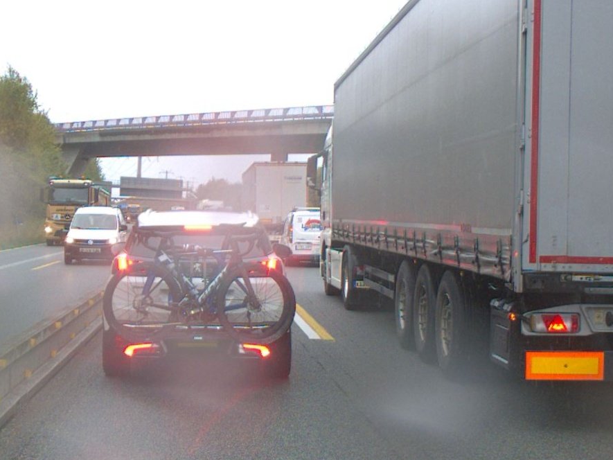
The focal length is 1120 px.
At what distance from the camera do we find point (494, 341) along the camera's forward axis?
26.9ft

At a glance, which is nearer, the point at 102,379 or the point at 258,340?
the point at 258,340

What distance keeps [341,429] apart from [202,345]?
62.6 inches

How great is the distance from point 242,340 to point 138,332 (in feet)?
2.91

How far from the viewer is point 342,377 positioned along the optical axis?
1112cm

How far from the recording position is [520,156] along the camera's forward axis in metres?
8.09

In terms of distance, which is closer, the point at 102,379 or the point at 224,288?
the point at 224,288

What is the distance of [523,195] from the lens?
8121mm

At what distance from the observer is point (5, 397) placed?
795cm

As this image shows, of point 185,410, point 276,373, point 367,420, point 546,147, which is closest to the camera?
point 546,147

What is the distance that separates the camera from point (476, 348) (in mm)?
8113

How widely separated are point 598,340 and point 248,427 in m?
5.55

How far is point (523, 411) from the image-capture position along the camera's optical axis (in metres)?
8.20

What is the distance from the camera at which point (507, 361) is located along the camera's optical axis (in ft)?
26.6

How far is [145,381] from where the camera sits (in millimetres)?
9355

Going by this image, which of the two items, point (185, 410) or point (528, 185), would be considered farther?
point (185, 410)

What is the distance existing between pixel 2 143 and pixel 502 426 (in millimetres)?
63456

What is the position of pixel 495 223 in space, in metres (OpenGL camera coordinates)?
(1.36, 0.05, -8.19)

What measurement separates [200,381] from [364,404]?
4.54 feet

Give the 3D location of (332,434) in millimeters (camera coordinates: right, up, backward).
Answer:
(185, -1413, -8174)

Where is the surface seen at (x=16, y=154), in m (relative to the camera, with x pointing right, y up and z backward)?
(-19.01, 4.69, -72.26)

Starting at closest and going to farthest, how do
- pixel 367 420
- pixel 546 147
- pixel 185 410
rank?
pixel 546 147
pixel 367 420
pixel 185 410

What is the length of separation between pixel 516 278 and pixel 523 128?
3.35 ft
